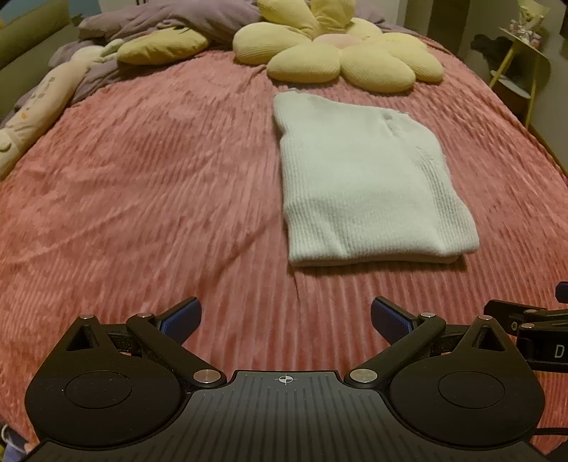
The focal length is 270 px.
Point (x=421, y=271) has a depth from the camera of 10 in.
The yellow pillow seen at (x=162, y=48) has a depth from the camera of 22 in.
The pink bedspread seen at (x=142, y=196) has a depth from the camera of 13 in.
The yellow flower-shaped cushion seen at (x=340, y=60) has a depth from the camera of 18 in.
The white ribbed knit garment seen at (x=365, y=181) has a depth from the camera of 10 in.
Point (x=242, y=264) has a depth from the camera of 10 in.
